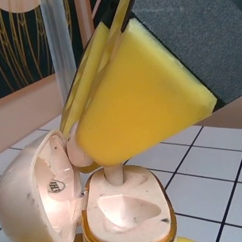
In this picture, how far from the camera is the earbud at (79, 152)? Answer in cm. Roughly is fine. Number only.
10
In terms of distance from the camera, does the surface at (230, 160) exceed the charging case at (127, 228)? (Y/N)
Y
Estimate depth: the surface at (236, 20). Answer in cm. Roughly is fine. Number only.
9
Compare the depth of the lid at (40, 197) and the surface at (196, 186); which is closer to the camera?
lid at (40, 197)
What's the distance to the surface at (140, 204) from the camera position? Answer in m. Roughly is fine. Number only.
0.08
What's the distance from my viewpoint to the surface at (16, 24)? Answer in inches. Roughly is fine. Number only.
29
